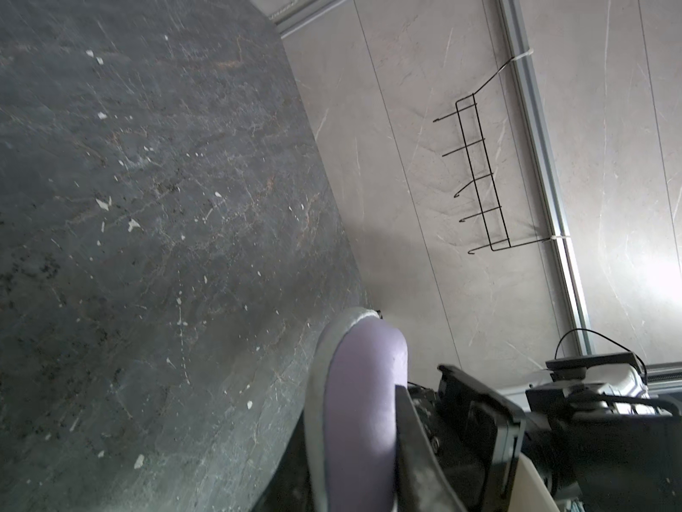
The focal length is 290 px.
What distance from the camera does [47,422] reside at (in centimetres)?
18.3

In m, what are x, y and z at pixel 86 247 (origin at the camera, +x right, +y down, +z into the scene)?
(-0.184, -0.006, 0.220)

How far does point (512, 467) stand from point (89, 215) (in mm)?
324

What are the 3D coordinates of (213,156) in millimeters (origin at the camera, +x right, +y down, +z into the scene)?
(-156, -116, 361)

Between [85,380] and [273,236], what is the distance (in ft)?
0.867

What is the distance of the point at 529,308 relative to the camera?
27.14 inches

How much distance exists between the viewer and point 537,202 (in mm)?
627

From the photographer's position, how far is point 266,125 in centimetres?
49.8

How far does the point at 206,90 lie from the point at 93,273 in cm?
26.6

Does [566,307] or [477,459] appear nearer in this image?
[477,459]

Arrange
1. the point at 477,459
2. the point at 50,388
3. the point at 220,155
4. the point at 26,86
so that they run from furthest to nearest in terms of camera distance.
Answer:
the point at 220,155 → the point at 26,86 → the point at 50,388 → the point at 477,459

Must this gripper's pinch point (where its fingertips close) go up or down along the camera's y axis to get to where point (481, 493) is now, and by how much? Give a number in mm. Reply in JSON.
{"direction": "down", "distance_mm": 68}

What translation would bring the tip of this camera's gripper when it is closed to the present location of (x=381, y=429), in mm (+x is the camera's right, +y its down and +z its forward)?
(4, -9, -30)

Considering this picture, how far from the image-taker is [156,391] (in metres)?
0.241

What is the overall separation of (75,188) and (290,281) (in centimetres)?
27.2

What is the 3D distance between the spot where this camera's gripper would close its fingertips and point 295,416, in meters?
0.332

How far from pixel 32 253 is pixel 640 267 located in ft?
3.116

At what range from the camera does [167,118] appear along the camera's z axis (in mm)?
311

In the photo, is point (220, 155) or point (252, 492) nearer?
point (252, 492)

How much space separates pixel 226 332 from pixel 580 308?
75.1 cm

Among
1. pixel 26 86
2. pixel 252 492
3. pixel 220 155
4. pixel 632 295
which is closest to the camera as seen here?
pixel 26 86

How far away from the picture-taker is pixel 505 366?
746 millimetres

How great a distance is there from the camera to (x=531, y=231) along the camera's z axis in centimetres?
64.5

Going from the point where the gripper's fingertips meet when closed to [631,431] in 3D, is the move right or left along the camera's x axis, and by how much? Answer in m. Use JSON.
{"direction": "right", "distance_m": 0.156}

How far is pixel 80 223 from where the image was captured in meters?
0.220

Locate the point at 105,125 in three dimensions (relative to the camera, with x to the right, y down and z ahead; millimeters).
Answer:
(-199, -104, 252)

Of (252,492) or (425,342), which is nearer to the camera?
(252,492)
